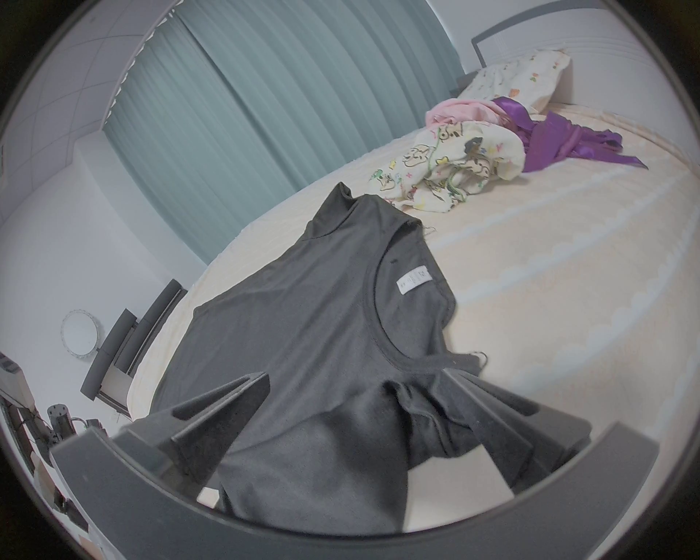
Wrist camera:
So how far away from us is the point at (450,158) in this picture? [cm]
About 19.5 cm
Is the point at (225,317) nearer the camera than the point at (384,334) is?
No
Estimate the distance between the camera and the point at (276,221). [cm]
About 77.9 cm
depth check: the point at (473,251) vs the point at (508,374), which is farther
The point at (473,251)
